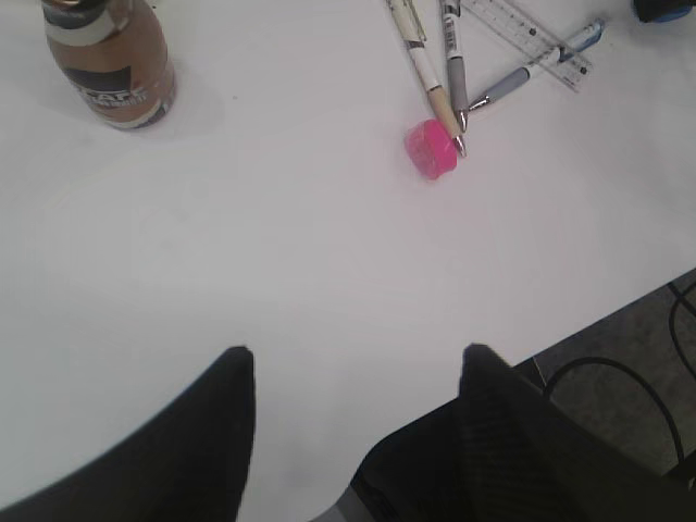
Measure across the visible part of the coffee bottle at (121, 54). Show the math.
Real size ≈ 5.3 cm
Edge pixels: (63, 71), (164, 42)
Apparent size = √((164 - 63)² + (71 - 42)²) = 105 px
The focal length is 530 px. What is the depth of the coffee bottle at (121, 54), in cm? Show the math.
Distance from the camera = focal length × real size / apparent size = 530 × 5.3 / 105 = 26.8 cm
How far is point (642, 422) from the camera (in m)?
1.360
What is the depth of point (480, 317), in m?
0.391
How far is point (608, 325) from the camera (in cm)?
136.8
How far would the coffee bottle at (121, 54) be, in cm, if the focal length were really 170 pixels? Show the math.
Distance from the camera = focal length × real size / apparent size = 170 × 5.3 / 105 = 8.6 cm
